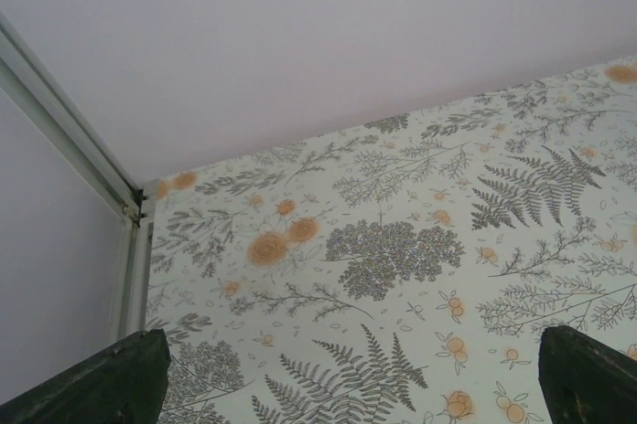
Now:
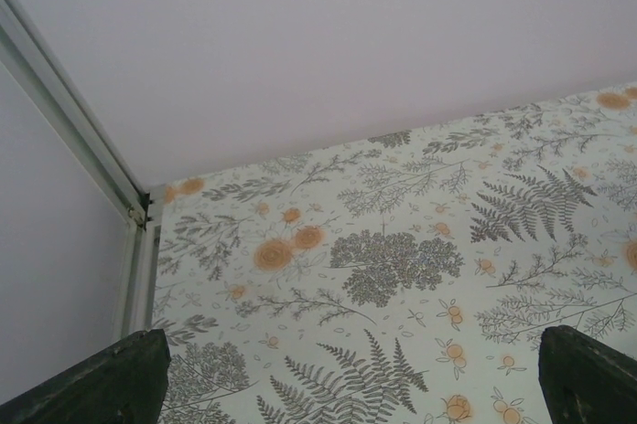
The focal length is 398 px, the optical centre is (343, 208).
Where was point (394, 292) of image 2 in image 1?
[391, 285]
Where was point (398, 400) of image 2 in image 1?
[397, 398]
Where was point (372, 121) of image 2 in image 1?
[368, 106]
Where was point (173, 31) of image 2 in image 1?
[153, 20]
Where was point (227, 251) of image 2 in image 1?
[220, 247]
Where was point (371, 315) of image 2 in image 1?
[368, 310]
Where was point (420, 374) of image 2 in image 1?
[419, 370]
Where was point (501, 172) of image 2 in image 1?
[503, 154]
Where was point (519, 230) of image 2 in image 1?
[523, 216]
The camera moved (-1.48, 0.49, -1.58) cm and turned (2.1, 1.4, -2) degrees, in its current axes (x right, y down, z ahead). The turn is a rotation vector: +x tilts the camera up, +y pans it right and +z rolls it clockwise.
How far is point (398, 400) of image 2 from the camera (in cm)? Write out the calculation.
Same point in image 1: (397, 398)
Lens distortion: small
With the camera's turn undone = (397, 398) rotated by (-2.1, -1.4, 2) degrees = (381, 417)
Parallax in x = 381 − 398 = -17 px
Pixels from centre = 381 − 343 = 38 px
Depth = (focal length × move right − pixels from centre × move ahead) ÷ parallax = (398 × (-1.48) − 38 × (-1.58)) ÷ (-17) = (-589.04 − (-60.04)) ÷ (-17) = -529 ÷ (-17) = 31.1 cm
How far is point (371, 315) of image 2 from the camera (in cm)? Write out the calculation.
Same point in image 1: (368, 310)
Lens distortion: small
With the camera's turn undone = (368, 310) rotated by (-2.1, -1.4, 2) degrees = (355, 326)
Parallax in x = 355 − 371 = -16 px
Pixels from centre = 355 − 343 = 12 px
Depth = (focal length × move right − pixels from centre × move ahead) ÷ parallax = (398 × (-1.48) − 12 × (-1.58)) ÷ (-16) = (-589.04 − (-18.96)) ÷ (-16) = -570.08 ÷ (-16) = 35.6 cm
